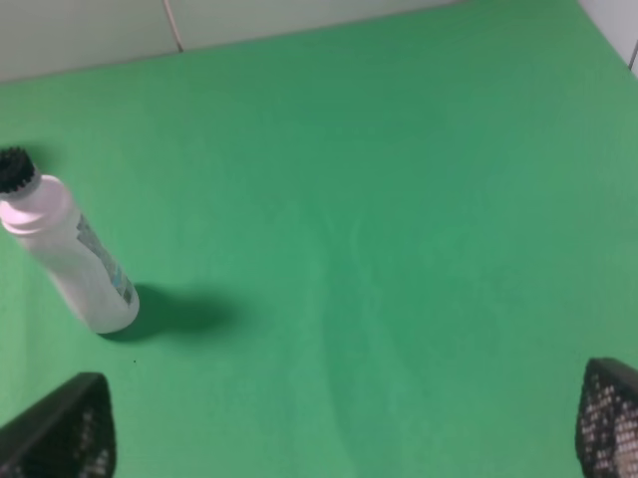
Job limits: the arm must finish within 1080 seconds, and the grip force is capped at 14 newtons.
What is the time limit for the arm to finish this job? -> The arm must finish within 1080 seconds.
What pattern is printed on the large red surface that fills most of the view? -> The large surface is plain green, not red, and has no printed pattern.
which one closer to camera, the spot at <497, 279> or the bottle seen at <69, 250>? -> The bottle seen at <69, 250>, it seems.
What's the depth to the spot at <76, 440> (cm)? -> Roughly 9.1cm from the viewpoint.
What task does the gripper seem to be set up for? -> Probably picking up a bottle
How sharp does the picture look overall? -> Slightly soft and blurry
